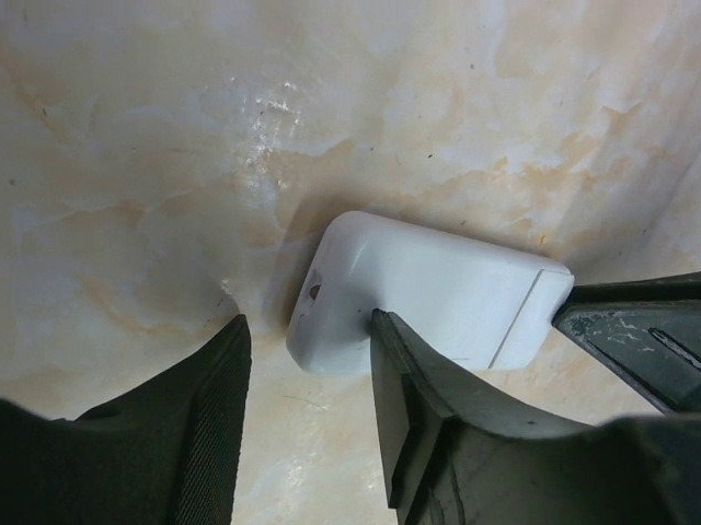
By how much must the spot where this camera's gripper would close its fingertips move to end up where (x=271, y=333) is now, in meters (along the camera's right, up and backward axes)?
(-0.016, -0.005, -0.010)

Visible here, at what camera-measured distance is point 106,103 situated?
0.103 m

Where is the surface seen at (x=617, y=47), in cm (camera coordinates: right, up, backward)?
(10.3, 8.3, -18.9)

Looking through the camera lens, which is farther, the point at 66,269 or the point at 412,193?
the point at 412,193

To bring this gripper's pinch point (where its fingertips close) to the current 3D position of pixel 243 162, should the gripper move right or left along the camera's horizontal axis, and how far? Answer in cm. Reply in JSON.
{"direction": "left", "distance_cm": 1.8}

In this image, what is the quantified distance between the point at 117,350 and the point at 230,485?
1.97 inches

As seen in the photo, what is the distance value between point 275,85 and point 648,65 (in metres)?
0.169

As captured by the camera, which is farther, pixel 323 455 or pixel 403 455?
pixel 323 455

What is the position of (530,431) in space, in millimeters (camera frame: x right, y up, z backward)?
(27, -26, -74)

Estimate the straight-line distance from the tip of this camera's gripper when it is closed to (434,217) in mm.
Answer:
61

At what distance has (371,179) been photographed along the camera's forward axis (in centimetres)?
15.3

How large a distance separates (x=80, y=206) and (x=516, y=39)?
0.144 meters

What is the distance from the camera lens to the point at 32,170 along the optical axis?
101mm

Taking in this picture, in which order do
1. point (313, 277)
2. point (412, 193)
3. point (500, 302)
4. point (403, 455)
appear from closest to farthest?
point (403, 455)
point (313, 277)
point (412, 193)
point (500, 302)

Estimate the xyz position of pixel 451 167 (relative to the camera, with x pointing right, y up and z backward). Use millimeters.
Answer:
(35, 33, -170)

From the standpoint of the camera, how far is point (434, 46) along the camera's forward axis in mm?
144

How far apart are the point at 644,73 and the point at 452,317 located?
13.4cm

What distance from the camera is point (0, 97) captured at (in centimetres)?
9.2

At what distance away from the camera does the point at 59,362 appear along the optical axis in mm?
123

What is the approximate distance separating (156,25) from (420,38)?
0.247ft

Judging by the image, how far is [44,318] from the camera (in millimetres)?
116

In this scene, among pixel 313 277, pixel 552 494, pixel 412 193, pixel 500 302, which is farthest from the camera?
pixel 500 302

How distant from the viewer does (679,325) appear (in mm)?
202

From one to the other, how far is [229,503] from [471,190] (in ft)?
0.433

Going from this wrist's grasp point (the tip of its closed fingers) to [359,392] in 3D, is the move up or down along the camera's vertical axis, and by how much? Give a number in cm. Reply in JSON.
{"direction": "down", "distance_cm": 3.5}

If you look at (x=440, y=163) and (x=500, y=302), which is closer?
(x=440, y=163)

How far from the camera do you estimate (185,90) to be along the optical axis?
111 millimetres
